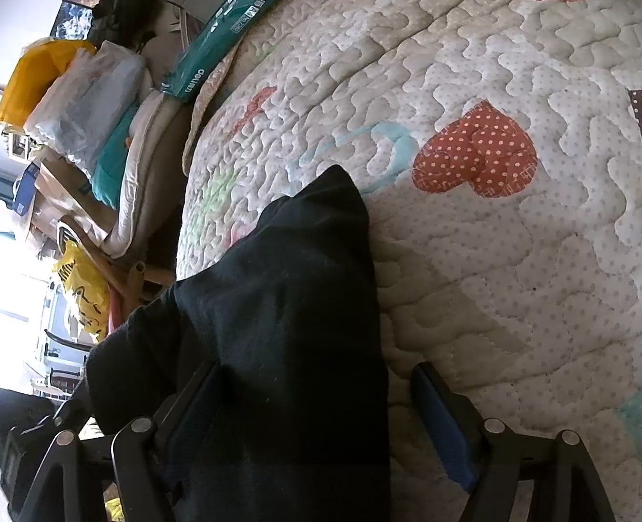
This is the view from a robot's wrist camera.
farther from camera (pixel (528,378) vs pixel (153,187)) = Pixel (153,187)
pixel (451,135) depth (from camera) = 0.129 m
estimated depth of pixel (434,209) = 0.126 m
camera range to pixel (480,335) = 0.096 m
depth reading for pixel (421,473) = 0.090 m
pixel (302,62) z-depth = 0.254 m
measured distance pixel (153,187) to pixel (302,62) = 0.430 m
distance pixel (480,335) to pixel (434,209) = 0.060 m
